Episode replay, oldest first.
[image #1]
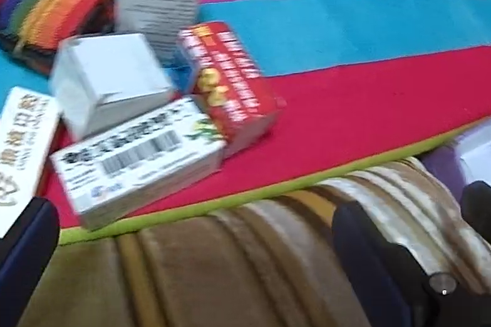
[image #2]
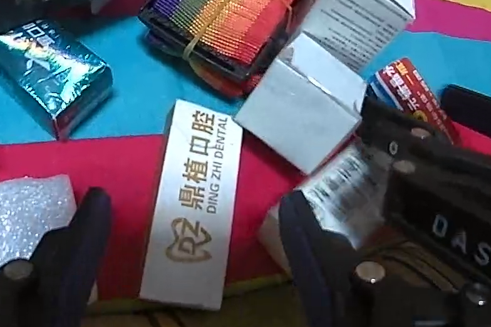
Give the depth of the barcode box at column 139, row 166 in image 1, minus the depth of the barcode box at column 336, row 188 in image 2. 2.5 cm
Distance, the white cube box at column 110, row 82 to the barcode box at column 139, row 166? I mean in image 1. 4.1 cm
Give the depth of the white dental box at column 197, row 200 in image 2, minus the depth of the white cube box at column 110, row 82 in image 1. -2.3 cm
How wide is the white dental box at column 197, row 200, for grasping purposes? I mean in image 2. 3.2 cm
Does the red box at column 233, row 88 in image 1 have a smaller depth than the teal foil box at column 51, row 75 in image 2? no
